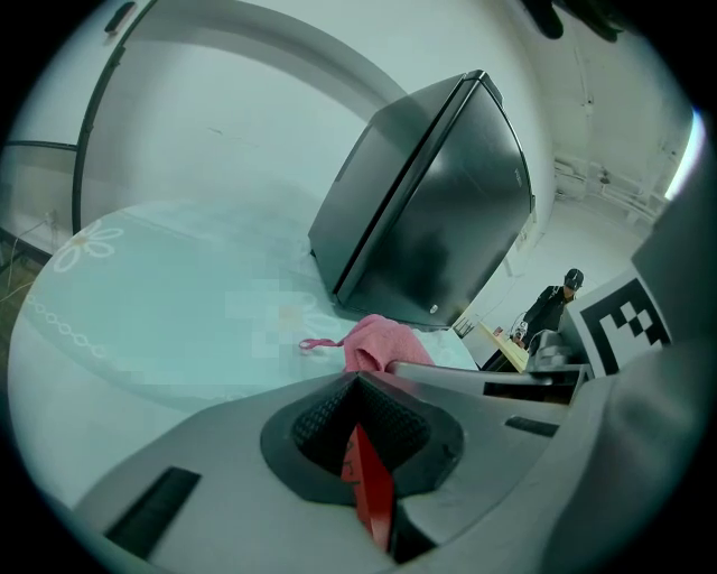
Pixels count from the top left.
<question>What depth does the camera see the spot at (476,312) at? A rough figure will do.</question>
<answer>204 centimetres or so.</answer>
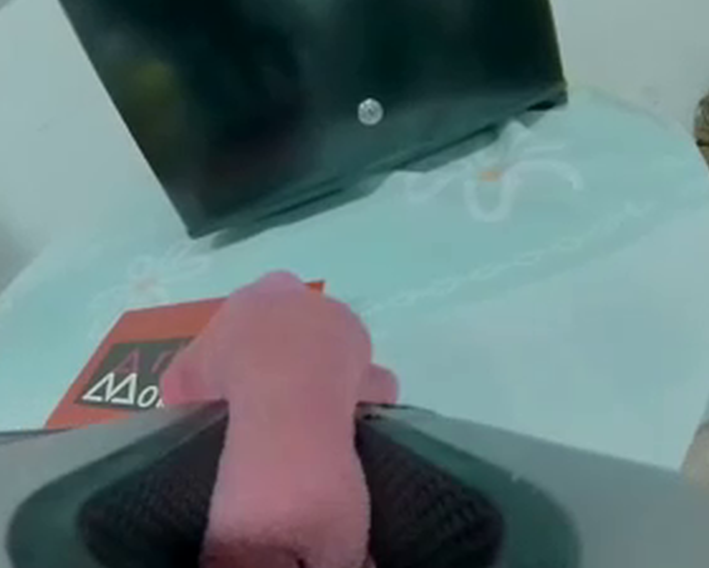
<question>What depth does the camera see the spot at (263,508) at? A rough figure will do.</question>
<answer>9 centimetres or so.</answer>
